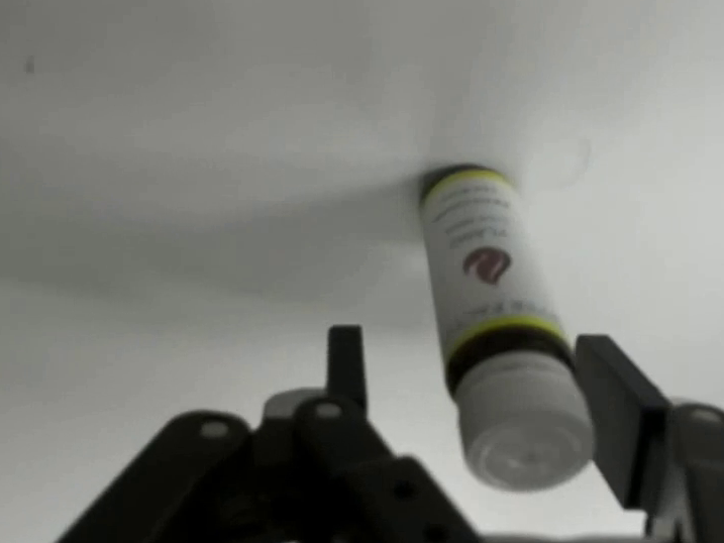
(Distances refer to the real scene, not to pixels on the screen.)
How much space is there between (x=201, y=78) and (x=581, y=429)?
4.17 inches

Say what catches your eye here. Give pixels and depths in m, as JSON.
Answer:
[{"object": "small white bottle", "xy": [491, 264], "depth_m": 0.139}]

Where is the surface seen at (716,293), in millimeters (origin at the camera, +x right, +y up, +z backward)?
(92, -6, -196)

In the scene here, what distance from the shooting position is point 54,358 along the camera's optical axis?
8.34 inches

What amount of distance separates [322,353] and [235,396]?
0.106 feet

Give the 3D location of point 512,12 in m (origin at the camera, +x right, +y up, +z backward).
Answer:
(0.030, 0.052, -0.153)

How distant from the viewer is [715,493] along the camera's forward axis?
0.319ft

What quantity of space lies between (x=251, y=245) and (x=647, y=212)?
0.319ft

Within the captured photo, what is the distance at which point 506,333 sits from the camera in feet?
0.41

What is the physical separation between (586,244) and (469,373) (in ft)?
0.25

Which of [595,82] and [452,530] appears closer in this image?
[452,530]

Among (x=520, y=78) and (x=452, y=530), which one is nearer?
(x=452, y=530)

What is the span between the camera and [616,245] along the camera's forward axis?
0.19 m

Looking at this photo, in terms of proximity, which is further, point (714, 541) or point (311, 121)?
point (311, 121)

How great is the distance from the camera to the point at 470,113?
0.544ft

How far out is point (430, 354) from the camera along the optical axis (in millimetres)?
208

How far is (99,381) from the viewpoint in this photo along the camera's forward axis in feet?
0.71

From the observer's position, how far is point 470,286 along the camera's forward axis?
0.447 feet
